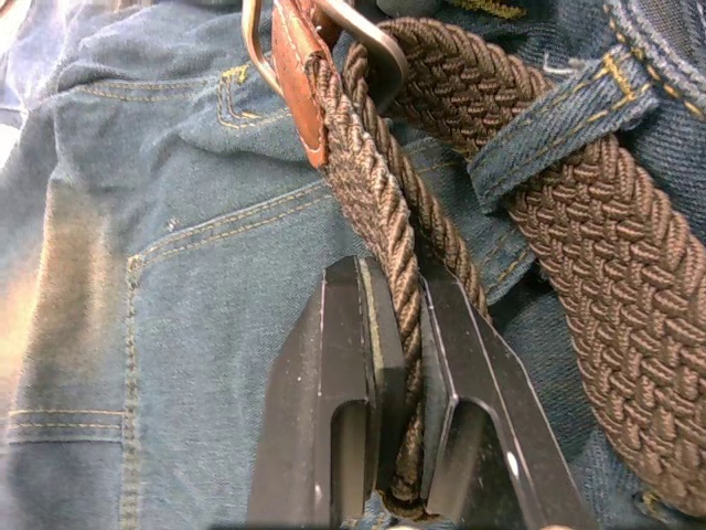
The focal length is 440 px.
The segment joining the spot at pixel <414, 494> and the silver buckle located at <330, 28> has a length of 88 millimetres.
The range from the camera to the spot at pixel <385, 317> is 68 millimetres.
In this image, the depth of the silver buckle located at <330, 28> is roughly 89 millimetres.
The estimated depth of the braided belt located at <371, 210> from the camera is 78 millimetres.
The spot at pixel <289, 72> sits 90 millimetres from the camera.
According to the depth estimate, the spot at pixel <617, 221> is 79 millimetres from the camera.
